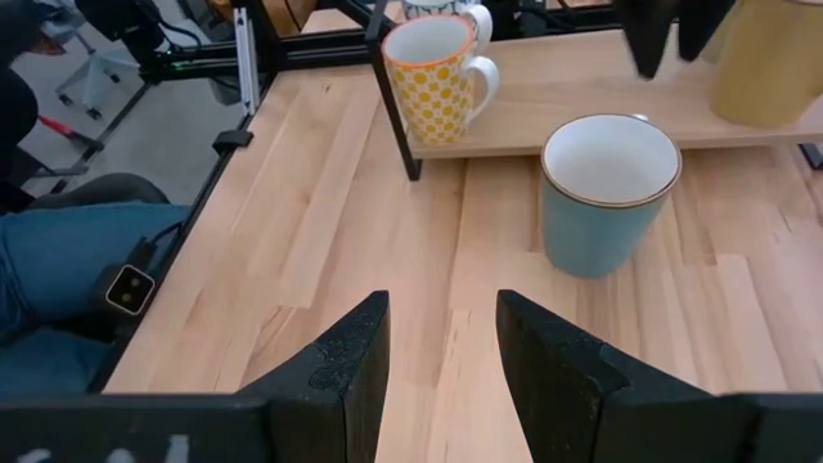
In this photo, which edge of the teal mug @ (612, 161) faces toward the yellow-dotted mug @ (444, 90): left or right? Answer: left
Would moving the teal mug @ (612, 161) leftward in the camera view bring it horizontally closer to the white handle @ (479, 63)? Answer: yes
